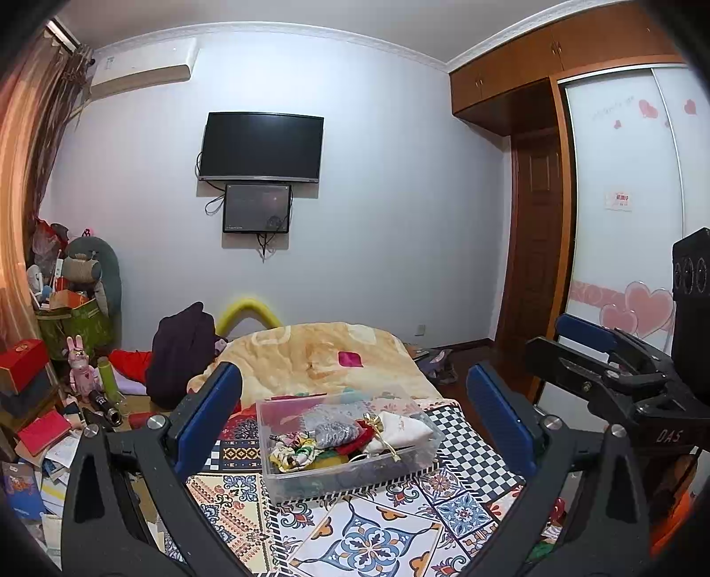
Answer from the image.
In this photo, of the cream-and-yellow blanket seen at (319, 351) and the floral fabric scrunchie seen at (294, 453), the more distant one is the cream-and-yellow blanket.
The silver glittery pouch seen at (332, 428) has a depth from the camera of 14 inches.
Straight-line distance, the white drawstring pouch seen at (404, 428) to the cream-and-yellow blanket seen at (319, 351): 25 inches.
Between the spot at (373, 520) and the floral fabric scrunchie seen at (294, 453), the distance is 6 inches.
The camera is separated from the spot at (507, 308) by 88 inches.
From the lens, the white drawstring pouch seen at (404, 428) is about 13 inches away.
